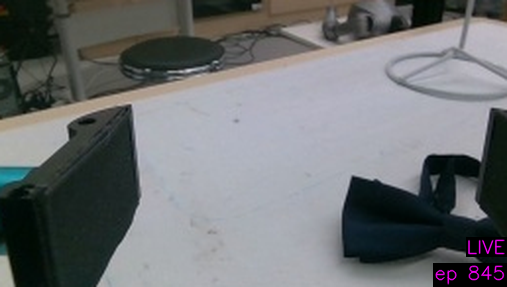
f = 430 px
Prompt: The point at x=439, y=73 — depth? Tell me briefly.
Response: It's about 46.4 centimetres away.

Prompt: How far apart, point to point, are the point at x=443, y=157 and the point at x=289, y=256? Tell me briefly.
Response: Straight line: 13.2 centimetres.

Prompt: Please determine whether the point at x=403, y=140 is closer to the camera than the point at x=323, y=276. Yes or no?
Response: no

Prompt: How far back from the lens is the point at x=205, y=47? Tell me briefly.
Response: Depth: 129.6 centimetres.

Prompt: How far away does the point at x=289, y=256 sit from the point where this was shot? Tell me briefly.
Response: Its depth is about 23.1 centimetres.

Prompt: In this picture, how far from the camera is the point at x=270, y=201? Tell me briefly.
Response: Roughly 27.2 centimetres from the viewpoint.

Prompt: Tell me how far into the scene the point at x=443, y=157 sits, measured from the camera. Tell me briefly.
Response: The depth is 28.6 centimetres.

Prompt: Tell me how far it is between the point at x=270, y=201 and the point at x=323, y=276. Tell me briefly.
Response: Somewhere around 6.6 centimetres.

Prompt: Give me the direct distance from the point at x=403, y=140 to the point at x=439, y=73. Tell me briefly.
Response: Roughly 17.1 centimetres in a straight line.

